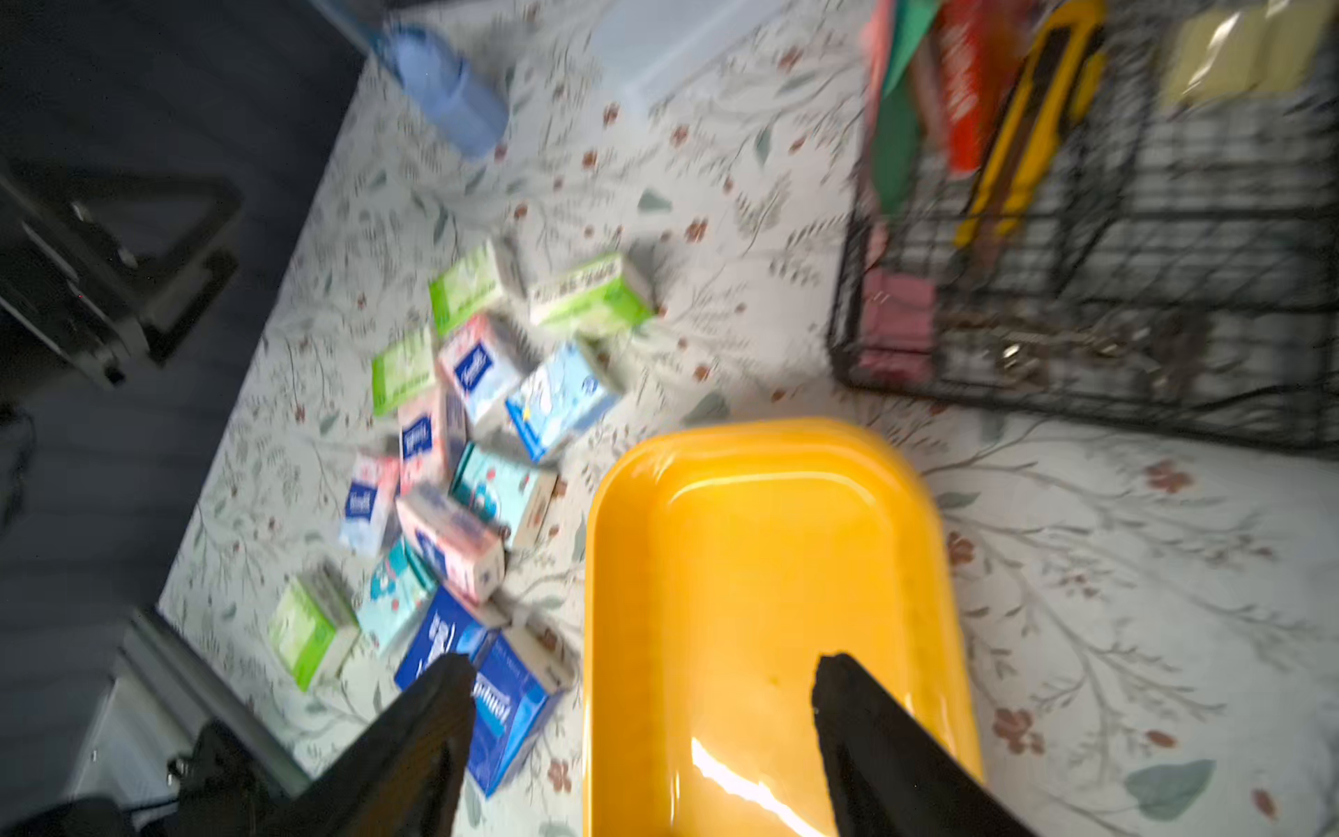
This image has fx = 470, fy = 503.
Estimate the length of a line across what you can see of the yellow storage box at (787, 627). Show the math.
Real size ≈ 16.8 cm
Edges: (585, 627), (959, 627)
Size in pixels = 959 − 585 = 374 px
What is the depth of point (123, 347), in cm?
21.4
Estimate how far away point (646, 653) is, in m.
0.281
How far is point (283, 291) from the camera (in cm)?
56.5
